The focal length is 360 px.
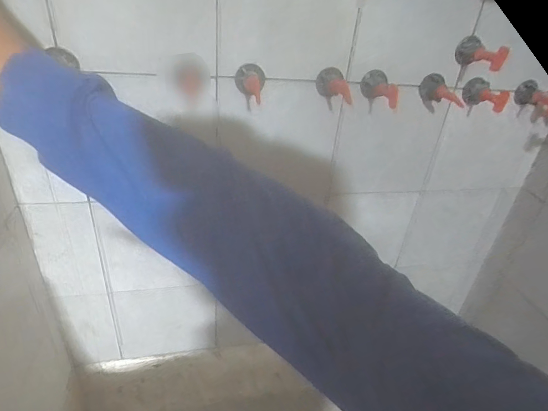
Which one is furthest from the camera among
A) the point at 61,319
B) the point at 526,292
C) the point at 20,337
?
the point at 526,292

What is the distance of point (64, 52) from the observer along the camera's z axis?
338mm

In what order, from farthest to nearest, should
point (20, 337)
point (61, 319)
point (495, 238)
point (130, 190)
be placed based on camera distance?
point (495, 238) → point (61, 319) → point (20, 337) → point (130, 190)

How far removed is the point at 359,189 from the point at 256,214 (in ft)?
0.999

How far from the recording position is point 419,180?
53.0cm

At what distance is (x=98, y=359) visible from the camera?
1.863ft

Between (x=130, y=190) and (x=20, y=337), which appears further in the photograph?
(x=20, y=337)

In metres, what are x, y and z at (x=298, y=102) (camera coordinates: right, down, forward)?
(0.030, -0.123, 0.431)

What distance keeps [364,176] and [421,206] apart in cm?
12.2

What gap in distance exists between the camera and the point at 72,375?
56.0 centimetres

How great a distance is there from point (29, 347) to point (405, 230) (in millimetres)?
536

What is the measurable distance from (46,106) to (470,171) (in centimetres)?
54.1

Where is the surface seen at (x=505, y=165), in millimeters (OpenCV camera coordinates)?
(335, -57, 522)

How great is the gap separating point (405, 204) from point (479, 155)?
0.417 ft

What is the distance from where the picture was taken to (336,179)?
491 millimetres

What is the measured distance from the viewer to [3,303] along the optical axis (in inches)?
14.50

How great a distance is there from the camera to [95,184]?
0.227 metres

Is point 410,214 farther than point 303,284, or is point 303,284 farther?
point 410,214

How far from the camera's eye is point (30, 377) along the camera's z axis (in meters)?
0.417

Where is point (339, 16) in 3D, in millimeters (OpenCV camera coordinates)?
(72, -209, 398)

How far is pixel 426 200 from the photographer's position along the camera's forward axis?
21.91 inches

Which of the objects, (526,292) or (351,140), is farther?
(526,292)

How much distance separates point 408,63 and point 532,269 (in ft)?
1.241
